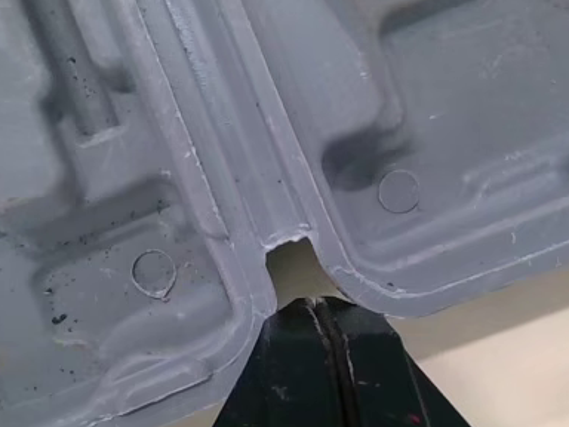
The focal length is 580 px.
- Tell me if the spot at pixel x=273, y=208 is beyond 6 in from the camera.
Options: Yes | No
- No
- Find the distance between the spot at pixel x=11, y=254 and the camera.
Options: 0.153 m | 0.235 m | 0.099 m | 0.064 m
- 0.099 m
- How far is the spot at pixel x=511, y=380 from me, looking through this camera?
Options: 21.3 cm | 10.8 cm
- 10.8 cm
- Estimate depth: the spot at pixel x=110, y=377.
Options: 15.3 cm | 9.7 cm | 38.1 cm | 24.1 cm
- 9.7 cm
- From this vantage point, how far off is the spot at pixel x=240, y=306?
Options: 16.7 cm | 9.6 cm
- 9.6 cm
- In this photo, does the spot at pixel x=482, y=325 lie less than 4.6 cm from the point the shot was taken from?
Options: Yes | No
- No
